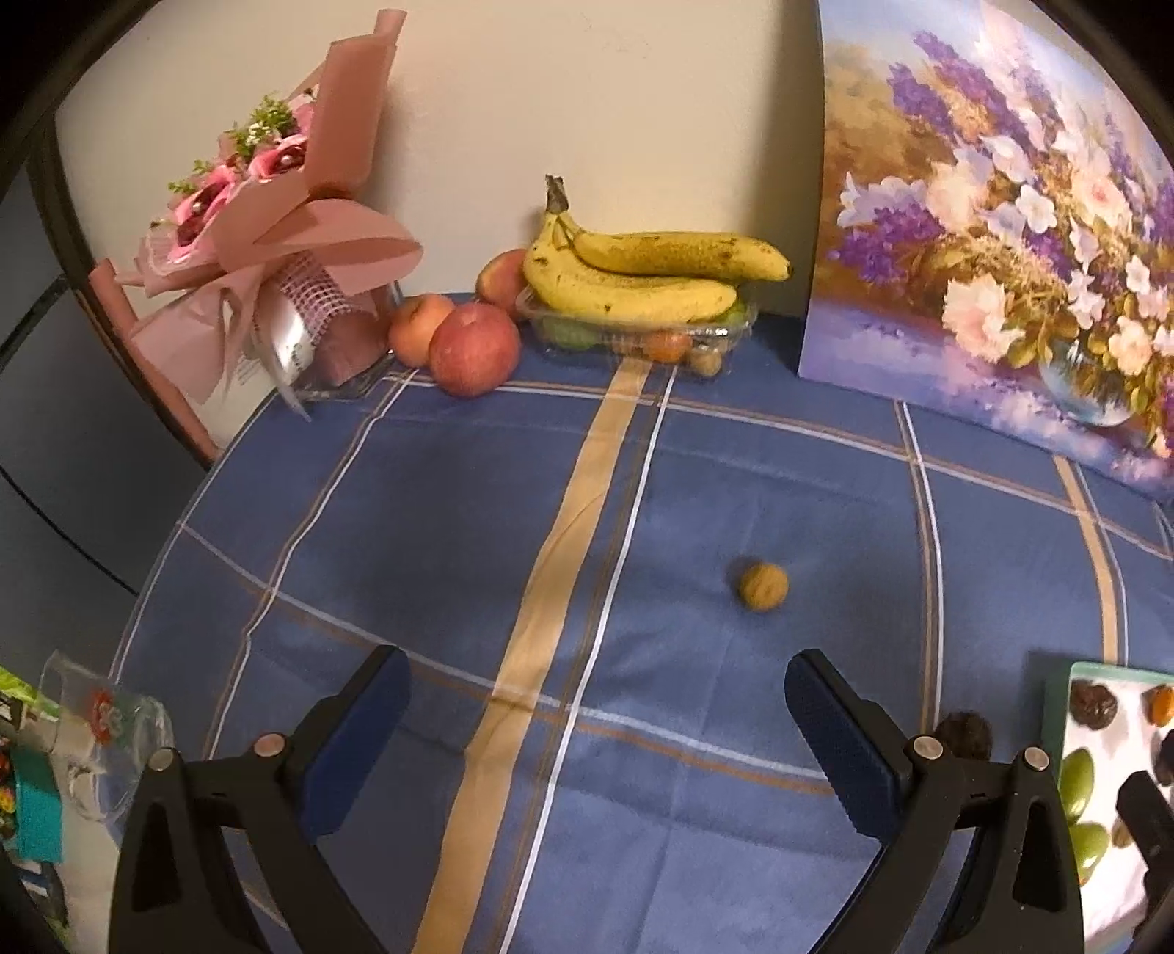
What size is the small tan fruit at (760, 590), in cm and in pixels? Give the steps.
Real size: about 2.6 cm
Endpoints: (756, 611), (767, 562)
Apparent size = sqrt((767 - 756)^2 + (611 - 562)^2) = 50 px
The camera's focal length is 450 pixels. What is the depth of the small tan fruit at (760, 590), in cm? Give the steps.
Distance from the camera = focal length * real size / apparent size = 450 * 2.6 / 50 = 23.4 cm
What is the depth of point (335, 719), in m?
0.07
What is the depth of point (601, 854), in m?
0.17
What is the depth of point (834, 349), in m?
0.30
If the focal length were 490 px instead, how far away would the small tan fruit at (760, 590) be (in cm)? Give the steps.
Distance from the camera = focal length * real size / apparent size = 490 * 2.6 / 50 = 25.5 cm
